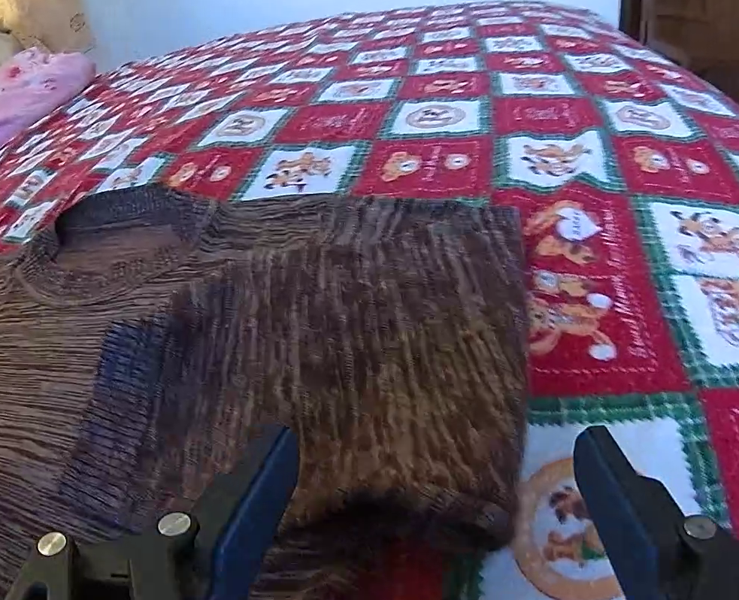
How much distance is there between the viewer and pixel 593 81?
41.7 centimetres

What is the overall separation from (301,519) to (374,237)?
0.141 m

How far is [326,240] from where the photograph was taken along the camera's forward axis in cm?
23.4

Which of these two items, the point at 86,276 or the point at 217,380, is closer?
the point at 217,380

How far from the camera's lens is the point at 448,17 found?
0.839 m

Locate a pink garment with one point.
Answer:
(17, 98)

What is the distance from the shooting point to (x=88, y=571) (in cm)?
6.1

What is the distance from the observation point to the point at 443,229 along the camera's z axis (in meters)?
0.232

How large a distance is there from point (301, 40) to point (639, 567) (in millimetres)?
1015

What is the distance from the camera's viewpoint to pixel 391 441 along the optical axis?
14.3 centimetres

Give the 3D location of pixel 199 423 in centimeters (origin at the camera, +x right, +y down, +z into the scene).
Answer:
(-6.8, 4.8, 17.0)

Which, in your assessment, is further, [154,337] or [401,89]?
[401,89]

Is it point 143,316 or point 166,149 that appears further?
point 166,149

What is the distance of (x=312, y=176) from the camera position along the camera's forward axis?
33.2 cm

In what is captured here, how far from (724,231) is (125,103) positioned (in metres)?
0.915

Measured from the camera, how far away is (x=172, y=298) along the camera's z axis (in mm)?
231

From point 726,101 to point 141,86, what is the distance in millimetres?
1048

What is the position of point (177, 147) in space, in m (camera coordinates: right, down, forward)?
(-0.195, -0.150, 0.416)
